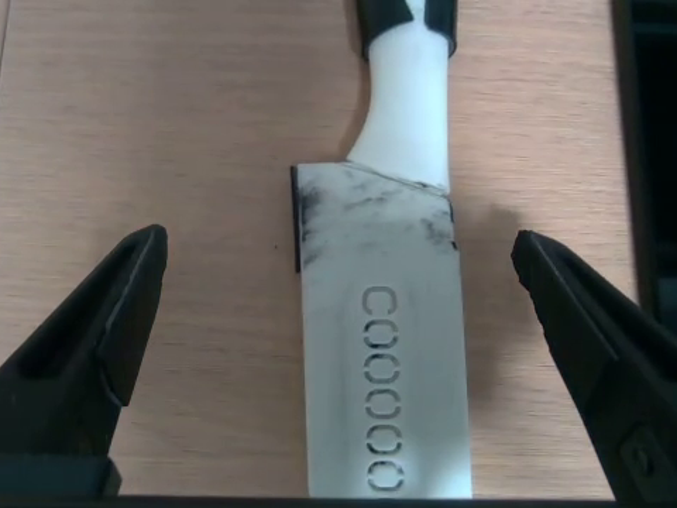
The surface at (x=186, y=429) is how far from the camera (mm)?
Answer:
140
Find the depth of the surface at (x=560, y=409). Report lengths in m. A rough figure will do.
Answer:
0.15
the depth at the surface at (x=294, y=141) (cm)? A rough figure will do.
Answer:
16
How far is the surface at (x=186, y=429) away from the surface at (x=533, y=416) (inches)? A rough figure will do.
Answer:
4
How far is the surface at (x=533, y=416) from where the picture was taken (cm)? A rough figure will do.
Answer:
15
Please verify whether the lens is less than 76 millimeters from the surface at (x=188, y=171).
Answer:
no
